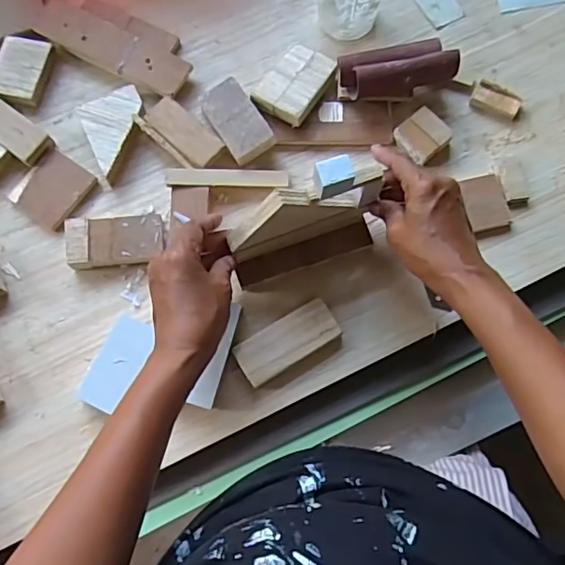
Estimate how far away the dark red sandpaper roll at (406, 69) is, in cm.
52.4
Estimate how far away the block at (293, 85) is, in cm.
53.2
